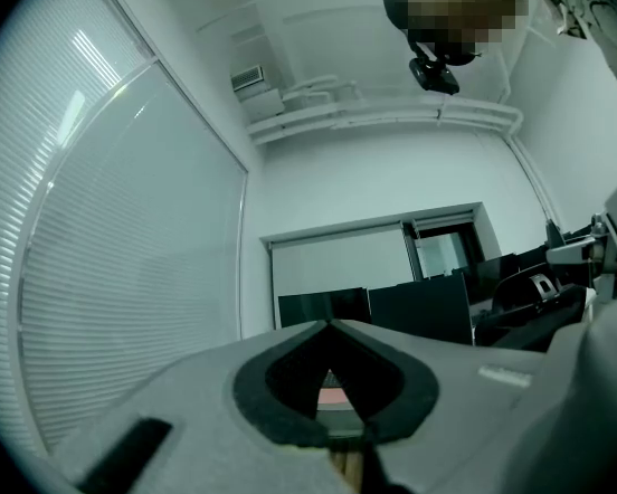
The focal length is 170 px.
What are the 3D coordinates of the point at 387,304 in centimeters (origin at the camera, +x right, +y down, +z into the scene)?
(42.0, 31.5, 83.0)

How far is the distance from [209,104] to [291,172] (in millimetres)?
969

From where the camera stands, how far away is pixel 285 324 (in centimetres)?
110.7

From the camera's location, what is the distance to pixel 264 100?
131.6 cm

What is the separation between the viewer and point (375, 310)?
2.936 ft

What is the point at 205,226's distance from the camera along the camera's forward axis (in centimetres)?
96.0

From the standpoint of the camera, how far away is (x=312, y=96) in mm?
1346

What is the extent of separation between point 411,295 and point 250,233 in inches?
49.44

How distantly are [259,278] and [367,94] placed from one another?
2.32m

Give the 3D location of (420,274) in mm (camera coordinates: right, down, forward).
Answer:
(996, 253, 1315)

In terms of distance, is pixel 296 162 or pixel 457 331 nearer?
pixel 457 331

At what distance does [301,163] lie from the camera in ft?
5.50

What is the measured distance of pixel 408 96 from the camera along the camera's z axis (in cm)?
108.4

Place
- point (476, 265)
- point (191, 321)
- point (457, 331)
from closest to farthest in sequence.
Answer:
point (457, 331) < point (191, 321) < point (476, 265)

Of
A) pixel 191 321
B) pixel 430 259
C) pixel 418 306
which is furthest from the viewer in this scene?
pixel 430 259

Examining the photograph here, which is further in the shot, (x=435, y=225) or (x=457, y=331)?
(x=435, y=225)

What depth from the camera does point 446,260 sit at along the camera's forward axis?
1431 millimetres

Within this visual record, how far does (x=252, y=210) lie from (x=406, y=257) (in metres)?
1.41

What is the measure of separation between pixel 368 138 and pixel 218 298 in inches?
80.26

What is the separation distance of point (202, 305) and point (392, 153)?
2020mm

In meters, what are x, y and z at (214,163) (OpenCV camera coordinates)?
(-0.681, -0.585, 1.054)

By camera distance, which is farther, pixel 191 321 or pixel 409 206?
pixel 409 206

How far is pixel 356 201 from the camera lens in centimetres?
139.5
